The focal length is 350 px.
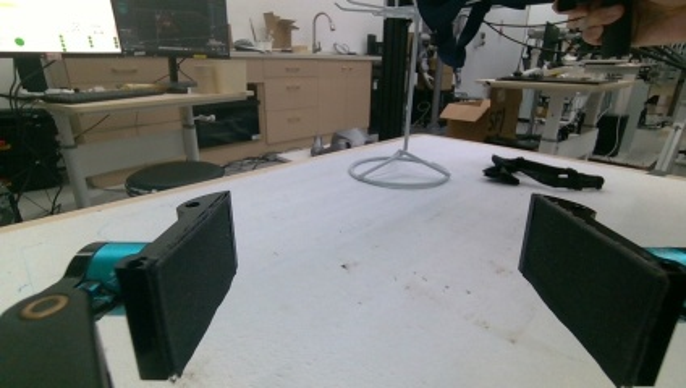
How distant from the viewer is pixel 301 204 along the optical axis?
1.218ft

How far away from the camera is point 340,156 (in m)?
0.564

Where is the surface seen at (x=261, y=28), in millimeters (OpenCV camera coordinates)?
(-686, -1395, 2966)

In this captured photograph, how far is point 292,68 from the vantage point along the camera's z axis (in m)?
2.992

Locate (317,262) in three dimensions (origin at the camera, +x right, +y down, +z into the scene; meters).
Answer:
(-0.018, 0.053, 0.263)

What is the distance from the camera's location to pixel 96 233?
302mm

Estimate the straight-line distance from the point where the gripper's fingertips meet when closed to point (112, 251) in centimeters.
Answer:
7.1

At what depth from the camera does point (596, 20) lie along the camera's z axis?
0.345m

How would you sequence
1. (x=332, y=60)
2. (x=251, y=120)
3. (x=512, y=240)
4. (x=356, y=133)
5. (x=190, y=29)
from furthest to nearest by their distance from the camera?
1. (x=332, y=60)
2. (x=251, y=120)
3. (x=356, y=133)
4. (x=190, y=29)
5. (x=512, y=240)

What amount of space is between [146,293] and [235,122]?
2.935 meters

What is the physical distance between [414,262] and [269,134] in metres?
2.894

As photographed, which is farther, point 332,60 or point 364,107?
point 364,107

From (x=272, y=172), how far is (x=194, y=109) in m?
2.383

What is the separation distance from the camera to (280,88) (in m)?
2.973

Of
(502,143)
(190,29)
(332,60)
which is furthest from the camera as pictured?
(332,60)

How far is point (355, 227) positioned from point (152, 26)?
1806mm

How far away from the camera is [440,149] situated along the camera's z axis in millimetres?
621

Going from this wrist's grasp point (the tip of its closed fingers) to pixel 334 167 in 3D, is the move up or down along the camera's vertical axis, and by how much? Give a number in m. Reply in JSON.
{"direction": "up", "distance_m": 0.043}

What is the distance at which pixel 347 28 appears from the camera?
348.2cm

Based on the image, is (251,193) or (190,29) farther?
(190,29)

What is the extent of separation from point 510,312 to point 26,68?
1.839 meters

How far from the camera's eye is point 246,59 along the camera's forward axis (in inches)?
106.49

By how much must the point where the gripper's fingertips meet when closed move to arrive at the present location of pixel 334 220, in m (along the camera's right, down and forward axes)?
(-0.018, 0.020, 0.222)

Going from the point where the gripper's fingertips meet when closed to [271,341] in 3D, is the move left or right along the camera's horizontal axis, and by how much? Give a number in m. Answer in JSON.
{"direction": "left", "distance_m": 0.049}

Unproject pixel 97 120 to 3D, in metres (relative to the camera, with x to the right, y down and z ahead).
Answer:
(-1.494, -0.440, 2.127)

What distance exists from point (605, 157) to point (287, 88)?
2.681 m

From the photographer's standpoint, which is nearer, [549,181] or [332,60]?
[549,181]
